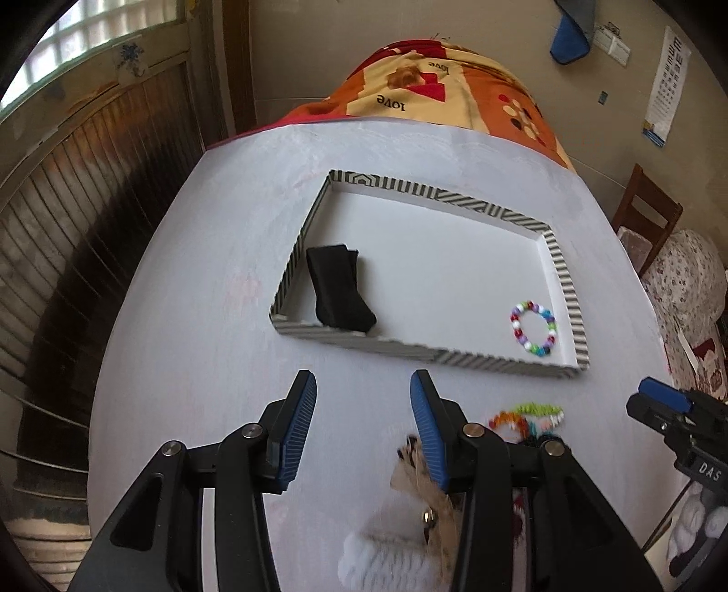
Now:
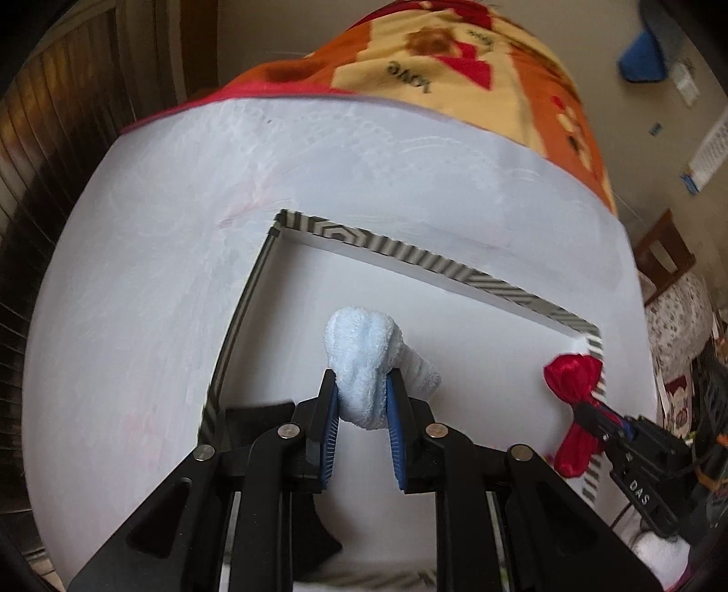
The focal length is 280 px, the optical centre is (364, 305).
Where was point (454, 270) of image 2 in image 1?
[427, 191]
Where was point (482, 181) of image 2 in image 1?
[442, 152]
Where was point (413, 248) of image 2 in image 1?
[400, 181]
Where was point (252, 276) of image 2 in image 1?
[320, 193]
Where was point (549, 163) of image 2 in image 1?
[492, 136]
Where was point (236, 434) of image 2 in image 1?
[314, 252]
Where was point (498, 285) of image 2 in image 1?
[455, 197]
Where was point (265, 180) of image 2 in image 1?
[318, 163]
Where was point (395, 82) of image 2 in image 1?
[383, 107]
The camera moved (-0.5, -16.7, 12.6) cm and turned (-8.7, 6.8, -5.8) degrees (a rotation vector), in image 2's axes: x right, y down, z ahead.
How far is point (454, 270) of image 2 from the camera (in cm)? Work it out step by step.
Match in image 1: (427, 191)
Lens distortion: too large to triangulate
Depth ≈ 20.1 cm
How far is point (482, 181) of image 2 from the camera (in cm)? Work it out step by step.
Match in image 1: (442, 152)
Lens distortion: too large to triangulate
Depth ≈ 22.9 cm
